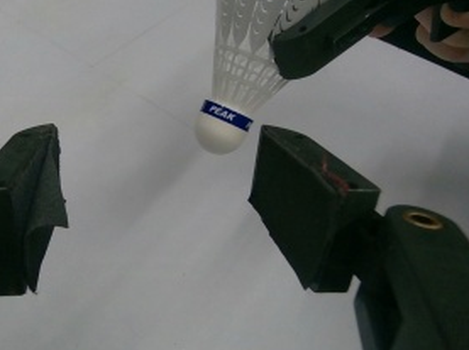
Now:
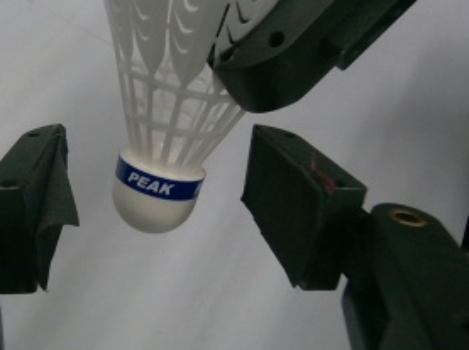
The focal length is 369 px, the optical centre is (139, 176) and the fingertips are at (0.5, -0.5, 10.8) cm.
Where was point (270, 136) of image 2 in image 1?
[279, 137]
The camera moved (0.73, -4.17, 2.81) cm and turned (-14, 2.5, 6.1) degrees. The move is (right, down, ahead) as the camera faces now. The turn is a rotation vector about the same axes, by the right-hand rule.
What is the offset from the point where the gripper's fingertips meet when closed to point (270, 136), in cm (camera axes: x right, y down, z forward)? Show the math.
In image 1: (279, 137)
Lens distortion: small
With the camera's turn undone = (279, 137) rotated by (14, -2.5, -6.1) degrees = (259, 28)
Shift in y = 28 − 136 = -108 px
Pixels from centre = 28 − 176 = -148 px
Depth = (focal length × move down − pixels from centre × move ahead) / shift = (369 × (-4.17) − (-148) × 2.81) / (-108) = (-1538.73 − (-415.88)) / (-108) = -1122.85 / (-108) = 10.4 cm
Right of the camera = (x − centre x) × depth / focal length = (270 − 139) × 10.4 / 369 = 3.7 cm
Down from the camera = (y − centre y) × depth / focal length = (136 − 176) × 10.4 / 369 = -1.1 cm
Offset = (right, down, depth) − fingertips = (3.7, -1.1, 10.4) − (0.5, -0.5, 10.8) = (3.2, -0.6, -0.4) cm
If I closed now, would that point be between the fingertips? maybe
